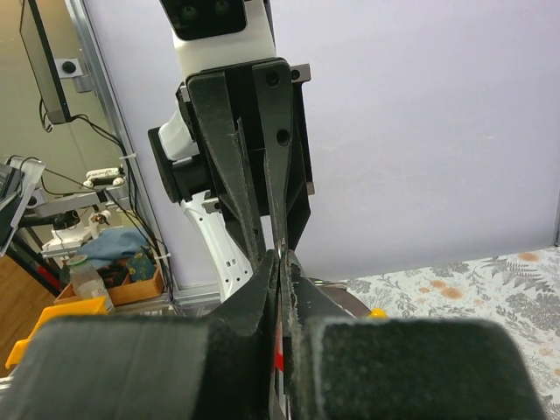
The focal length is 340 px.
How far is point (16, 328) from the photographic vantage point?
1.906 metres

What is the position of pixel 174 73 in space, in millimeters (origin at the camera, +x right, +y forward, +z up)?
(-228, 715, 294)

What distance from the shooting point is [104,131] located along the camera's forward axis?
747 millimetres

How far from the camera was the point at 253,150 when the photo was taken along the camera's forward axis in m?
0.211

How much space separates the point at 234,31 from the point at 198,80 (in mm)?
35

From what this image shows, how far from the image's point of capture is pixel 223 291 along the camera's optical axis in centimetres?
54.5

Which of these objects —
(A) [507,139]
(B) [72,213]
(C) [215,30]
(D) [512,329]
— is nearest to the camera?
(C) [215,30]

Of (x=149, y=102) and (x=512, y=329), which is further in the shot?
(x=149, y=102)

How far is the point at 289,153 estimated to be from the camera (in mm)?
189

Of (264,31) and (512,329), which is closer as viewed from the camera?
(264,31)

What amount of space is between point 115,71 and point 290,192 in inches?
27.18

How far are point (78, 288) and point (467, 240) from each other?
3.178 ft

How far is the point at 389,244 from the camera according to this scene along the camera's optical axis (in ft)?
2.880

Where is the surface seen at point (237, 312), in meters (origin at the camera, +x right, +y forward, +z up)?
(-0.011, 0.081, -0.023)

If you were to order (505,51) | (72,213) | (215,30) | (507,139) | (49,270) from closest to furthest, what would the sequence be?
(215,30)
(505,51)
(507,139)
(72,213)
(49,270)

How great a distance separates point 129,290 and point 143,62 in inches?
21.43

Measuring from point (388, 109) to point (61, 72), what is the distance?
0.682 metres

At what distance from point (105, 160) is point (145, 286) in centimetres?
171.0

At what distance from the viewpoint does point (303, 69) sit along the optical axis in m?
0.203

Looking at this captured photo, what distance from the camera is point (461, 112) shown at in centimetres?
75.8

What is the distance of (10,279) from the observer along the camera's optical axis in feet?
6.678

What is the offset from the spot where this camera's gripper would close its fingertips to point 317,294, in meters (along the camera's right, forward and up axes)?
(0.010, -0.055, -0.004)

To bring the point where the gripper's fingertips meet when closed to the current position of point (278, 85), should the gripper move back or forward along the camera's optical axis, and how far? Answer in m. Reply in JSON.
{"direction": "forward", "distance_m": 0.039}

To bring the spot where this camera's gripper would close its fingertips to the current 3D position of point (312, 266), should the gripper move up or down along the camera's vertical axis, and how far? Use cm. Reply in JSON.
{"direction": "down", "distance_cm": 11.9}

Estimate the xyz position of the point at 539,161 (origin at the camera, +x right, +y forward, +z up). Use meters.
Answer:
(0.606, 0.800, 0.124)

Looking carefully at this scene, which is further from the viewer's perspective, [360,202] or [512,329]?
[360,202]

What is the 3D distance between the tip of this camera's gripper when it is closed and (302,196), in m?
0.065
